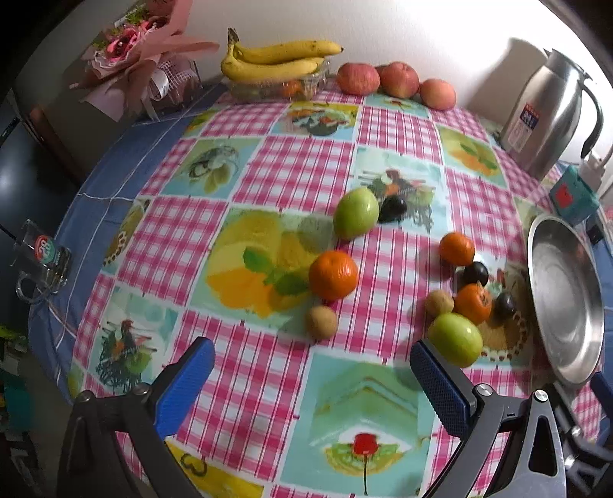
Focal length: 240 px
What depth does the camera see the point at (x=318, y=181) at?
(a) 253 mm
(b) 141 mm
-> (a) 253 mm
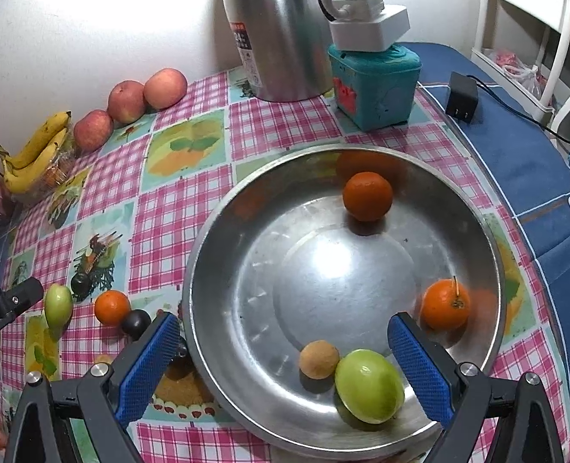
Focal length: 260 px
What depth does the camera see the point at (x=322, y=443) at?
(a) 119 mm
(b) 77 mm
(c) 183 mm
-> (a) 119 mm
